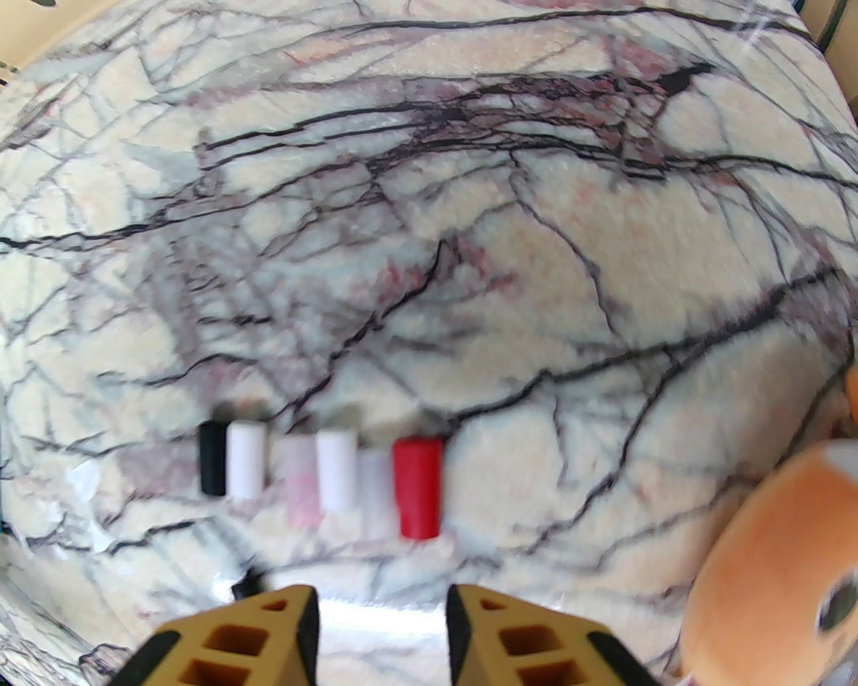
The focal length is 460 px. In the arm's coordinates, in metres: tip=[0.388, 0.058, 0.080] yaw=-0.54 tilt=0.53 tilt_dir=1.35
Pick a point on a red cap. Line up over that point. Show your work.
Red cap: pixel (418, 458)
Where the gripper would land: (427, 489)
Offset right in the image ≈ -0.002 m
Offset up in the image ≈ 0.011 m
Image right, in the arm's axes = (cos(yaw), sin(yaw)) = (cos(-0.54), sin(-0.54)) = (0.858, -0.514)
Image up, in the arm's axes = (-sin(yaw), cos(yaw)) = (0.514, 0.858)
Move = offset right × image right + offset up × image up = -0.002 × (0.858, -0.514) + 0.011 × (0.514, 0.858) = (0.004, 0.010) m
Target = tip + move = (0.388, 0.058) + (0.004, 0.010) = (0.392, 0.068) m
Distance to move = √(0.004² + 0.010²) = 0.011 m
Already lined up (within 0.02 m)? 0.011 < 0.02, so yes
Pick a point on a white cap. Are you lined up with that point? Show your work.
White cap: pixel (335, 444)
Where the gripper would land: (427, 489)
Offset right in the image ≈ -0.033 m
Offset up in the image ≈ 0.015 m
Image right, in the arm's axes = (cos(yaw), sin(yaw)) = (cos(-0.54), sin(-0.54)) = (0.858, -0.514)
Image up, in the arm's axes = (-sin(yaw), cos(yaw)) = (0.514, 0.858)
Move = offset right × image right + offset up × image up = -0.033 × (0.858, -0.514) + 0.015 × (0.514, 0.858) = (-0.021, 0.030) m
Target = tip + move = (0.388, 0.058) + (-0.021, 0.030) = (0.367, 0.088) m
Distance to move = √((-0.021)² + 0.030²) = 0.037 m
Lined up (within 0.02 m)? 0.037 ≥ 0.02, so no
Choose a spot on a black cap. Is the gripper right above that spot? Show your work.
Black cap: pixel (212, 432)
Where the gripper would land: (427, 489)
Offset right in the image ≈ -0.087 m
Offset up in the image ≈ 0.017 m
Image right, in the arm's axes = (cos(yaw), sin(yaw)) = (cos(-0.54), sin(-0.54)) = (0.858, -0.514)
Image up, in the arm's axes = (-sin(yaw), cos(yaw)) = (0.514, 0.858)
Move = offset right × image right + offset up × image up = -0.087 × (0.858, -0.514) + 0.017 × (0.514, 0.858) = (-0.066, 0.059) m
Target = tip + move = (0.388, 0.058) + (-0.066, 0.059) = (0.322, 0.117) m
Distance to move = √((-0.066)² + 0.059²) = 0.089 m
Lined up (within 0.02 m)? 0.089 ≥ 0.02, so no
